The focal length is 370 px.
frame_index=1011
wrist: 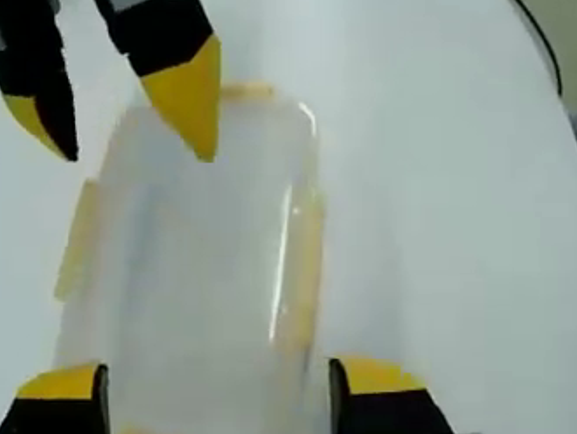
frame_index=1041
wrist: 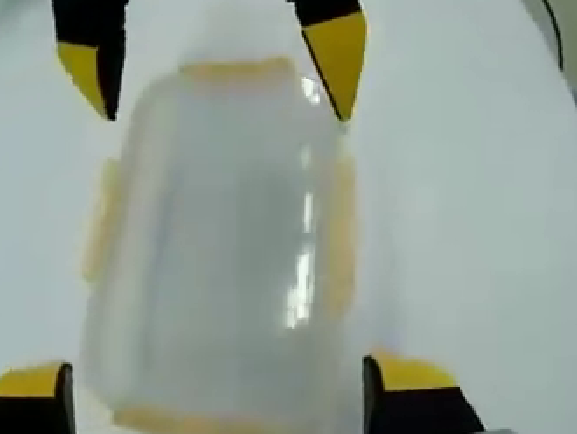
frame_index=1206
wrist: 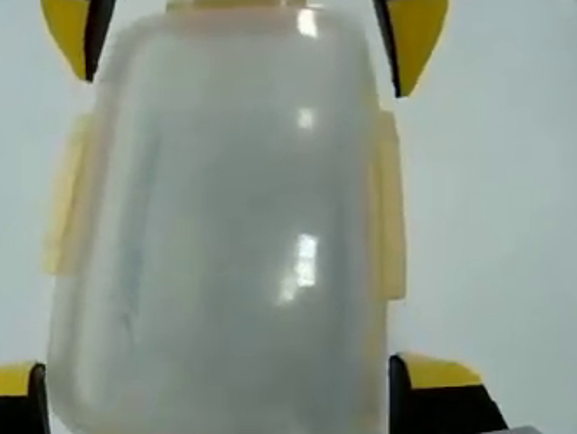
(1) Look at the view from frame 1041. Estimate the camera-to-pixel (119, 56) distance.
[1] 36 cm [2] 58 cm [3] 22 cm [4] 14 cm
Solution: [4] 14 cm
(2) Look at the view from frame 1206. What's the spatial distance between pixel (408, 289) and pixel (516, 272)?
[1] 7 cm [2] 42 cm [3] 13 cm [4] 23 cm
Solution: [1] 7 cm
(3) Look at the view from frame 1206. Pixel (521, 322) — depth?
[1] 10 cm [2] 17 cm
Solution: [2] 17 cm
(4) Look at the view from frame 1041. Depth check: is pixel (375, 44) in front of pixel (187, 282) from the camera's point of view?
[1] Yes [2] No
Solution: [2] No
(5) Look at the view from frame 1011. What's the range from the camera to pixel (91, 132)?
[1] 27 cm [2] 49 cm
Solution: [1] 27 cm
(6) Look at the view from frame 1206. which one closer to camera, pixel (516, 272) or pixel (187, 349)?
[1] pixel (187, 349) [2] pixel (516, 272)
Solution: [1] pixel (187, 349)
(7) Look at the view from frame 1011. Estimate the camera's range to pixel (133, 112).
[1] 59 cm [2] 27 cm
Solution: [2] 27 cm
